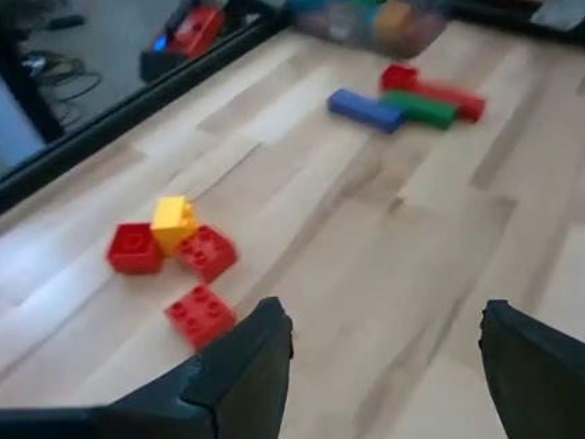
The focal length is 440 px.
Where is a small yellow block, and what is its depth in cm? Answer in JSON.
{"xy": [174, 223], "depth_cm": 31.1}
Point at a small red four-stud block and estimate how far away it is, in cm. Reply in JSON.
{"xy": [201, 317], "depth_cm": 27.7}
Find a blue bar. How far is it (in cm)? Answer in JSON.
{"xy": [350, 105], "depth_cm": 43.0}
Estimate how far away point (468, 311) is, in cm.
29.6
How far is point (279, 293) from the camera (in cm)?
31.0
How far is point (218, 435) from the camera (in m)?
0.060
